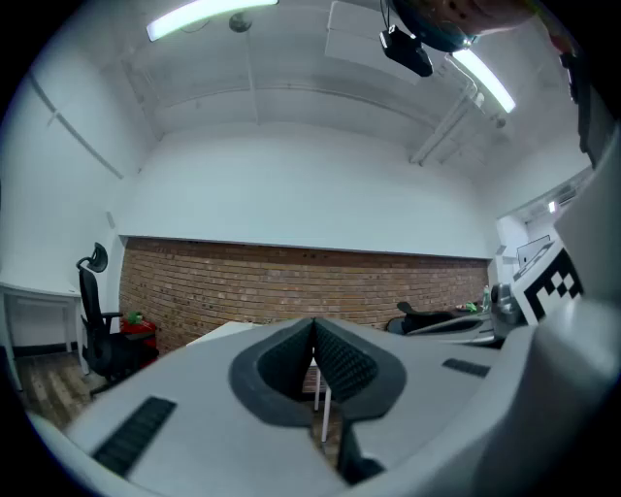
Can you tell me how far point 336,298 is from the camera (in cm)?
122.8

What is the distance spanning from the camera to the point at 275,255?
1267mm

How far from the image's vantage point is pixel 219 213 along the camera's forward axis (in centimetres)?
116.0

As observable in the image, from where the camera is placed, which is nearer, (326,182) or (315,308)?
(315,308)

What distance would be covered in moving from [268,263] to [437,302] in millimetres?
1889

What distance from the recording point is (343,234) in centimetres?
123.8

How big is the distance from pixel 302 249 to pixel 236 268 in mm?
608

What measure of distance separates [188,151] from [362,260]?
7.867 ft

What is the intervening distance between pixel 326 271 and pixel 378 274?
52.2 centimetres

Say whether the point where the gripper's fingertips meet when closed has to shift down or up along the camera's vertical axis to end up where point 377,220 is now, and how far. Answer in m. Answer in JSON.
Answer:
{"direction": "up", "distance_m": 0.308}

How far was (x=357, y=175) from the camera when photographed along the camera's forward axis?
4.715 ft

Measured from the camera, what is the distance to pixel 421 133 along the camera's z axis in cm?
145.7

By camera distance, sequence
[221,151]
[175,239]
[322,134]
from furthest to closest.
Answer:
[322,134] > [221,151] > [175,239]

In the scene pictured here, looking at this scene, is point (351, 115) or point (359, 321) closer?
point (359, 321)

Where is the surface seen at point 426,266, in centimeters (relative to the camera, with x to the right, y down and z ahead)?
(131.9, 21.7, 141.5)

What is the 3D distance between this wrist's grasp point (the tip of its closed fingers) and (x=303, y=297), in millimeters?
1155

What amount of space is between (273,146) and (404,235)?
66.58 inches

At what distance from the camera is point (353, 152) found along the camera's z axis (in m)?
1.53

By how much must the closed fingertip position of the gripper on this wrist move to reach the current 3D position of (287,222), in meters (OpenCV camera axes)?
(-0.201, -0.260, 1.097)

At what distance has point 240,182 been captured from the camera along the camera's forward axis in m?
1.26

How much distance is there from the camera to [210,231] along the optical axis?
1110 millimetres

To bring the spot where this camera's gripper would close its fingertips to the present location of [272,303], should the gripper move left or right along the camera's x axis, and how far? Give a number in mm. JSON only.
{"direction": "left", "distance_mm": 330}

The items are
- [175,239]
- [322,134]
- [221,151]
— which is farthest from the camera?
[322,134]

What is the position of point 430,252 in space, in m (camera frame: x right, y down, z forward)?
(1.271, 0.058, 1.308)

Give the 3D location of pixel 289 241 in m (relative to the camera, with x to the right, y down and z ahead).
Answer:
(-0.170, -0.050, 1.169)

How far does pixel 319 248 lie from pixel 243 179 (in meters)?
0.99
